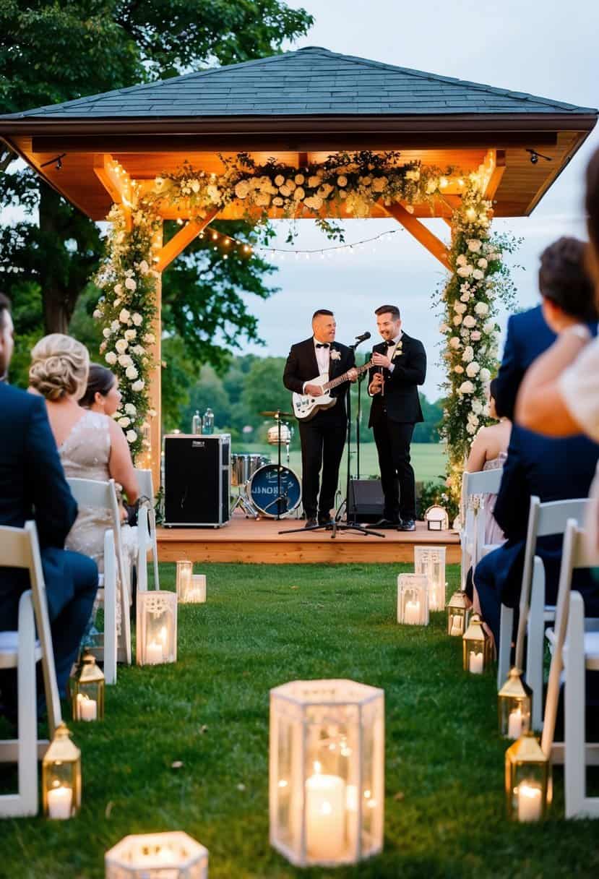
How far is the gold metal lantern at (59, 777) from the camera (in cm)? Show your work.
Edge pixels: (62, 723), (62, 820)
True span ≈ 28.0 cm
Apparent span = 820 - 723 = 97 px
Focal length ≈ 1110 px
Distance = focal length · true span / apparent span = 1110 · 28.0 / 97 = 320.4 cm
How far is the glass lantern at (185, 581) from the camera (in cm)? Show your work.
Edge pixels: (184, 560), (183, 603)
True span ≈ 28.5 cm
Apparent span = √((184 - 183)² + (603 - 560)²) = 43 px
Distance = focal length · true span / apparent span = 1110 · 28.5 / 43 = 735.7 cm
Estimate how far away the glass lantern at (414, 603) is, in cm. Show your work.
Edge pixels: (413, 573), (412, 626)
True span ≈ 30.9 cm
Apparent span = √((413 - 412)² + (626 - 573)²) = 53 px
Distance = focal length · true span / apparent span = 1110 · 30.9 / 53 = 647.2 cm
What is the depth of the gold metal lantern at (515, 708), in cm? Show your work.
Edge pixels: (514, 667), (514, 740)
True span ≈ 25.2 cm
Apparent span = 740 - 667 = 73 px
Distance = focal length · true span / apparent span = 1110 · 25.2 / 73 = 383.2 cm
